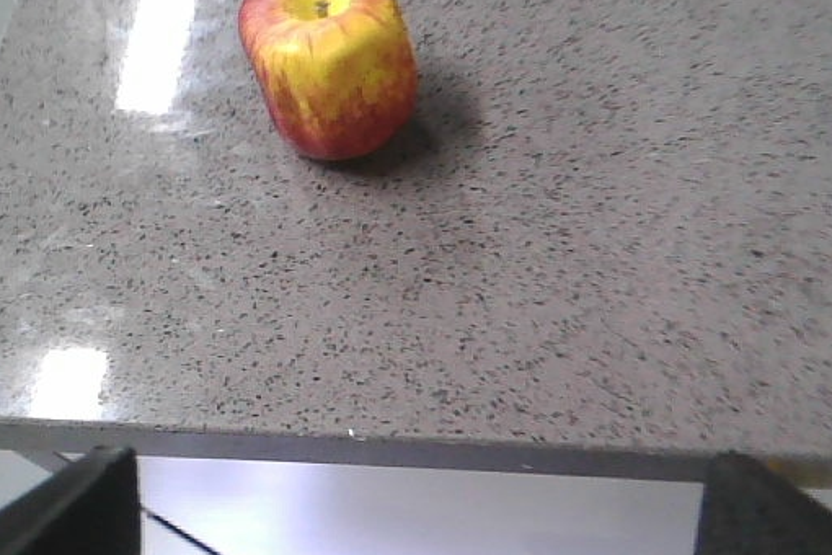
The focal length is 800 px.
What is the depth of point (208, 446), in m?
0.316
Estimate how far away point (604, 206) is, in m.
0.337
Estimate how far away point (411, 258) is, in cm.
32.7
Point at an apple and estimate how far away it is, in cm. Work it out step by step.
Location: (325, 43)
Opposite edges: (259, 83), (404, 26)
Apparent size = √((404 - 259)² + (83 - 26)²) = 156 px
Physical size ≈ 5.9 cm
Distance = focal length · physical size / apparent size = 800 · 5.9 / 156 = 30.3 cm
